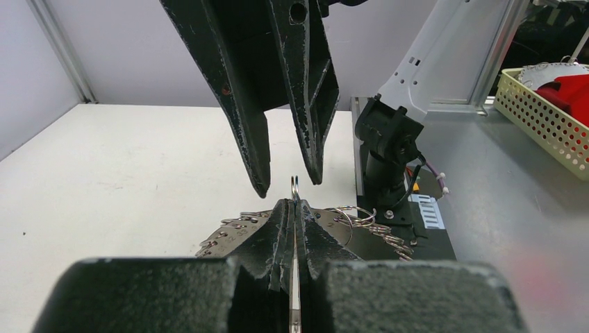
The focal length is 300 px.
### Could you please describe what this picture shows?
The picture shows black gripper parts in the foreground above a pale work surface, with a black and white robotic arm behind them and a pale yellow perforated basket holding red and white items at the right.

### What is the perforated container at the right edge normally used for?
It is normally used for storing and carrying loose items.

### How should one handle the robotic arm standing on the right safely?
Keep fingers clear of its joints and avoid pulling on its cables.

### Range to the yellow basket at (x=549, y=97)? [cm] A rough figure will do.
57 centimeters.

